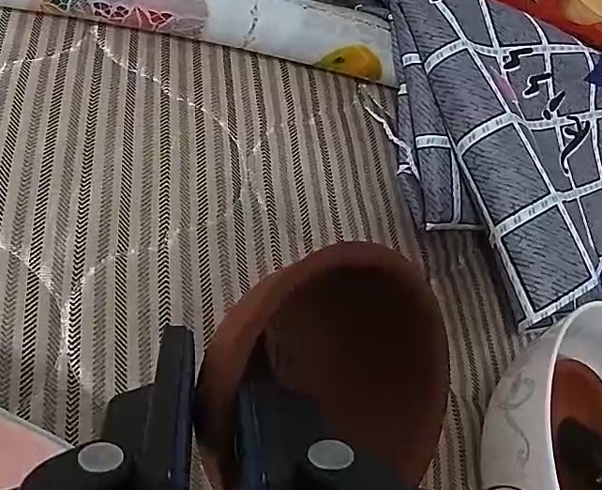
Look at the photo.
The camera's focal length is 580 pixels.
How far does the camera sit from the spot at pixel (591,316)? Report lengths in centimetres. Answer: Estimated at 22.6 centimetres.
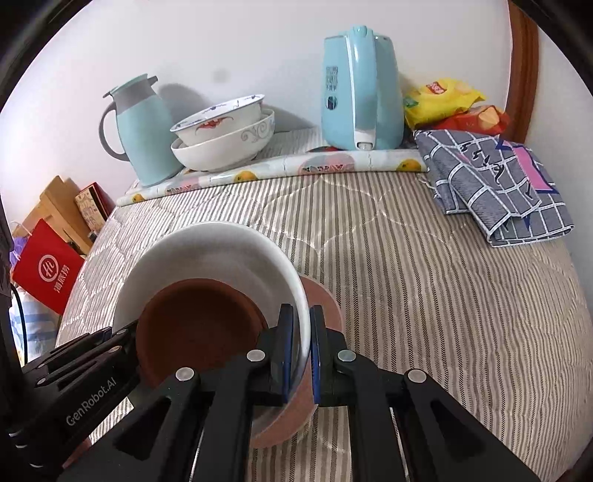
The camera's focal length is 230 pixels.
How far does the camera sit from the spot at pixel (277,336)? Report lengths in centimetres. Answer: Estimated at 9.0 centimetres.
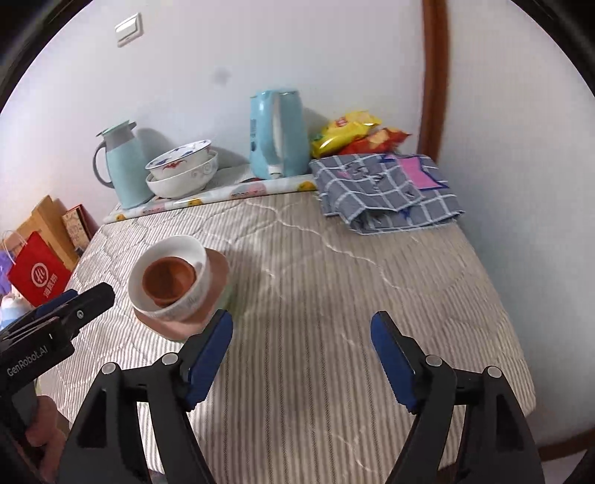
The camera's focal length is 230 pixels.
How far does the camera sit from the spot at pixel (325,354)? Report lengths in centimetres. Answer: Estimated at 24.1 centimetres.
